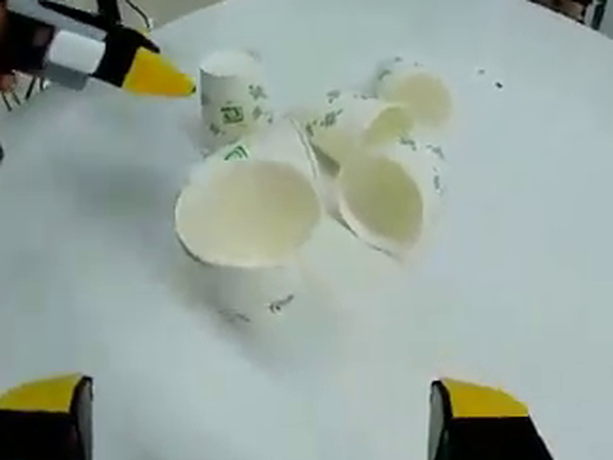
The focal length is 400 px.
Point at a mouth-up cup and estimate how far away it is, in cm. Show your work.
Location: (246, 217)
Opposite edges: (176, 217), (300, 252)
Span in the image = √((300 - 176)² + (252 - 217)²) = 129 px
True span ≈ 6.3 cm
Depth = focal length × true span / span in the image = 400 × 6.3 / 129 = 19.5 cm
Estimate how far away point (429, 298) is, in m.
0.25
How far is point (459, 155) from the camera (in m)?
0.35
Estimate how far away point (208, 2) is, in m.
2.62
